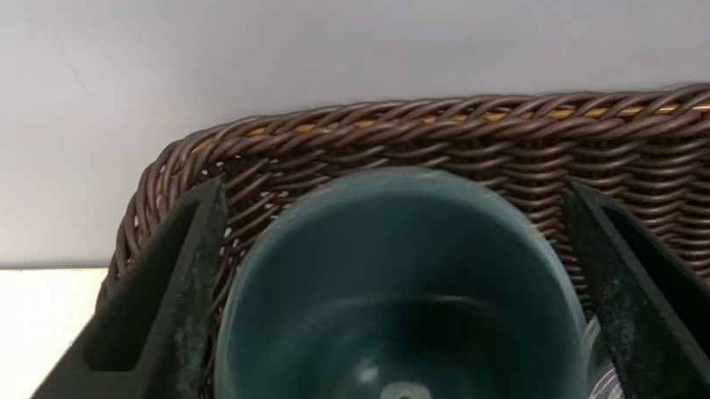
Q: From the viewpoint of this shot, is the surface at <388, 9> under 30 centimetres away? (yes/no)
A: yes
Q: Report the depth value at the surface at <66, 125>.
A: 20.5 centimetres
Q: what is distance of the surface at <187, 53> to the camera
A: 17.4 centimetres
